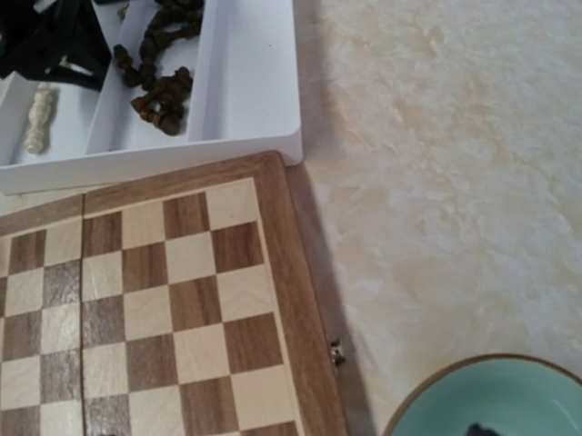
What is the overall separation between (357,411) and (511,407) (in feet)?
0.279

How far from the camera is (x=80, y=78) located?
37.7 centimetres

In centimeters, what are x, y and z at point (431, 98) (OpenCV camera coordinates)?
(11.7, -9.7, 36.0)

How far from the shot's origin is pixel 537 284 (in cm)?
27.5

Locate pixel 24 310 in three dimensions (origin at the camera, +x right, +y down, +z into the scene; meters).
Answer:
(-0.171, 0.060, 0.275)

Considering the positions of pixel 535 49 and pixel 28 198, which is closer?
pixel 28 198

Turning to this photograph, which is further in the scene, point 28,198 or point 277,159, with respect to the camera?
point 28,198

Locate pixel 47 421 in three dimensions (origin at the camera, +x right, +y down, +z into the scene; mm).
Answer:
(-138, 118, 238)

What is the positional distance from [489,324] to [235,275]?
0.519 feet

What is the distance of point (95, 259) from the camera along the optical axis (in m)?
0.289

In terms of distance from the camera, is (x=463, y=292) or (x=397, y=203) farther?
(x=397, y=203)

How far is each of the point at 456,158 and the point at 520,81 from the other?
4.29 inches

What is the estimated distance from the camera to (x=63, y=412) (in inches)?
9.44

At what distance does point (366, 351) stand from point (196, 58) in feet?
0.976

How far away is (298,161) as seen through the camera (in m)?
0.337

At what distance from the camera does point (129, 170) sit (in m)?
0.335

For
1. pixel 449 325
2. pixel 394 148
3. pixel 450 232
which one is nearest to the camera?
pixel 449 325

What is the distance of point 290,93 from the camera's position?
37.5cm

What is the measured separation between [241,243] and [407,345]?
0.387 feet

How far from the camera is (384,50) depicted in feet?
1.294

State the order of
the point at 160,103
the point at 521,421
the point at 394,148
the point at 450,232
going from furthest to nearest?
the point at 160,103 → the point at 394,148 → the point at 450,232 → the point at 521,421

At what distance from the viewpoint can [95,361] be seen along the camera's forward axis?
0.832 feet

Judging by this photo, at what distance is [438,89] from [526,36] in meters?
0.121
